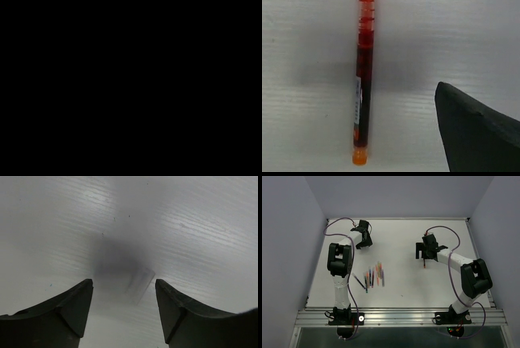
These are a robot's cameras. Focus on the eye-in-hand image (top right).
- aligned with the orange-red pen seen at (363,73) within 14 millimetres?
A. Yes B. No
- B
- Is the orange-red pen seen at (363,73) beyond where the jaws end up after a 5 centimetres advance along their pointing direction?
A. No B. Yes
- A
